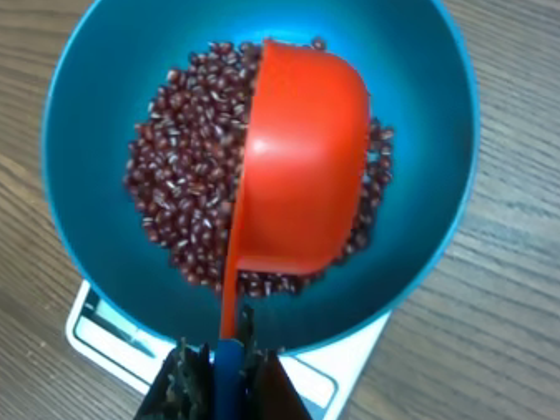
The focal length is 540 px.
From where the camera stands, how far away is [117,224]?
242mm

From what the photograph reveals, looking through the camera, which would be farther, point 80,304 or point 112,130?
point 80,304

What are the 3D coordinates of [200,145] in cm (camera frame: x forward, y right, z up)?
(24.7, -3.7, 3.0)

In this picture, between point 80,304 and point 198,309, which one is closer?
point 198,309

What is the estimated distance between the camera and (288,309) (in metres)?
0.235

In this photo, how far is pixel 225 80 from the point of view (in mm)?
253

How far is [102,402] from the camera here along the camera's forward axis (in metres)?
0.310

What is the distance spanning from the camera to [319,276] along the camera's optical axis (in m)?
0.246

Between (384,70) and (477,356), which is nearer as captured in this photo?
(384,70)

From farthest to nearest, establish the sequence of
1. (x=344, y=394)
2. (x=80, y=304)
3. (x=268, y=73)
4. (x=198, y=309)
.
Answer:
(x=80, y=304), (x=344, y=394), (x=198, y=309), (x=268, y=73)

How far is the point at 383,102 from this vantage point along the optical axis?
0.249 metres

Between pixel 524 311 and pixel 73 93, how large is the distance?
0.234 m

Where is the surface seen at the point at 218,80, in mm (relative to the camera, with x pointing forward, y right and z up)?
(254, -30, 62)

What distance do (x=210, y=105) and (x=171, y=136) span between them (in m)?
0.024

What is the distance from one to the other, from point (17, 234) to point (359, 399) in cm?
22.4

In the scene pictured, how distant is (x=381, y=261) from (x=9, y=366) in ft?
0.785

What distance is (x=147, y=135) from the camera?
0.257 m

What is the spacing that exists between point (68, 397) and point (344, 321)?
0.199m

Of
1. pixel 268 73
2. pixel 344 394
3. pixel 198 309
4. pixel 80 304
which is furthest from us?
pixel 80 304

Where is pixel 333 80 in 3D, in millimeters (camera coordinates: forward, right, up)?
(132, 13, 32)

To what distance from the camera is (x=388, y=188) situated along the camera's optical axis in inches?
9.68

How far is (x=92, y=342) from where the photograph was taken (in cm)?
29.7

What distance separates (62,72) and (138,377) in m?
0.167
